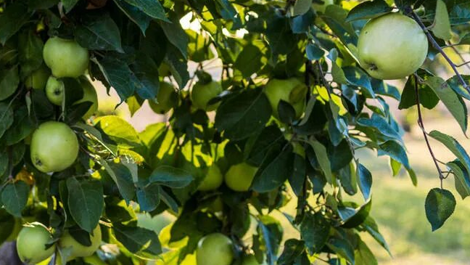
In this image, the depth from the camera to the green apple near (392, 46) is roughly 1167mm.
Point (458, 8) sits 1179mm from the camera.
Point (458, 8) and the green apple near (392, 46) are 81mm apart.
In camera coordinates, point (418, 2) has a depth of 1159mm.
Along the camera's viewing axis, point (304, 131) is 1446mm out.
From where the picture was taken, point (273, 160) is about 1485mm away.
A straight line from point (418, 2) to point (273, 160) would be 382mm long.
